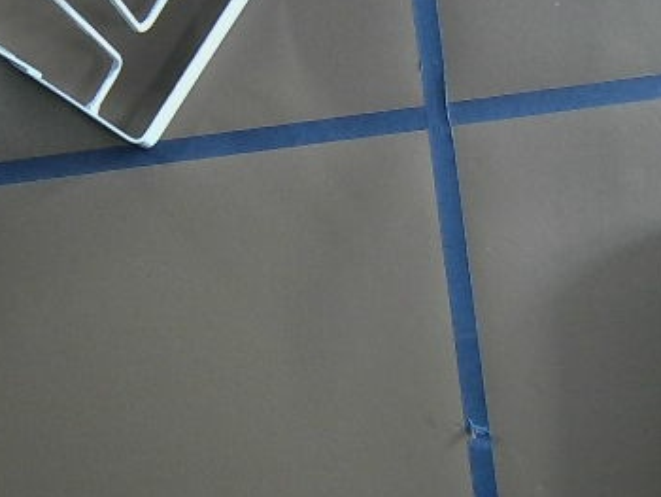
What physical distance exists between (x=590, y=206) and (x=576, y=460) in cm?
10.5

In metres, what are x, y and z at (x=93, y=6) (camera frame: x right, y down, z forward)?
(-0.098, -0.100, 0.377)

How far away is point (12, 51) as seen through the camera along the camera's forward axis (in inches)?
14.91

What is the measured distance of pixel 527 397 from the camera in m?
0.36

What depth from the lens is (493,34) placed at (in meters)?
0.37

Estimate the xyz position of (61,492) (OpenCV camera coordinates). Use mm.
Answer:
(-113, 102, 369)

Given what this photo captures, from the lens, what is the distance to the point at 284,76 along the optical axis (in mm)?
373

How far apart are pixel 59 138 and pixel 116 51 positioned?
4.3 centimetres

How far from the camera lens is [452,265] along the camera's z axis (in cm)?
36.3

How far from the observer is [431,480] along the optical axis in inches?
14.11

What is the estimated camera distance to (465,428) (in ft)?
1.18

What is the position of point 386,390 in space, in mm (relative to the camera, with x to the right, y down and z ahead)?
(23, 59, 362)

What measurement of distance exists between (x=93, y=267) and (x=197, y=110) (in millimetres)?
79

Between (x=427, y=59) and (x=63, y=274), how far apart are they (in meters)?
0.18

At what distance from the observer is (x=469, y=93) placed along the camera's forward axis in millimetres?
367

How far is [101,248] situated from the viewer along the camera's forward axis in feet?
1.23

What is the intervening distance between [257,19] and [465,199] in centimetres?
11.5

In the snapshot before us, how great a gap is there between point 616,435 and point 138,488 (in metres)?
0.20
